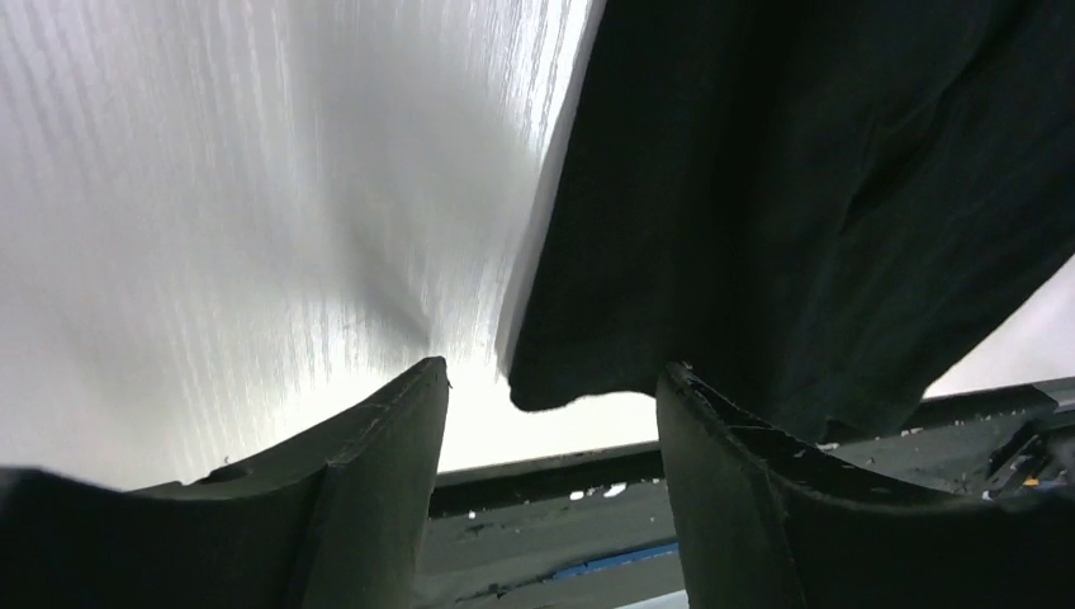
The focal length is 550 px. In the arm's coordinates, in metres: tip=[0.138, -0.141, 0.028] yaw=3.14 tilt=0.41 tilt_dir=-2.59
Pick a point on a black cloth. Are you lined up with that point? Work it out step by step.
Black cloth: at (811, 222)
Going straight down, the gripper lands at: (529, 341)
Error right in the image ≈ 0.078 m
Error up in the image ≈ 0.033 m
Image right, in the arm's axes = (cos(yaw), sin(yaw)) = (cos(3.14), sin(3.14)) = (-1.000, 0.002)
Image up, in the arm's axes = (-sin(yaw), cos(yaw)) = (-0.002, -1.000)
Move = error right × image right + error up × image up = 0.078 × (-1.000, 0.002) + 0.033 × (-0.002, -1.000) = (-0.078, -0.033) m
New position = tip + move = (0.138, -0.141) + (-0.078, -0.033) = (0.060, -0.174) m
Distance to move = √((-0.078)² + (-0.033)²) = 0.085 m
Lined up (within 0.02 m)? 0.085 ≥ 0.02, so no
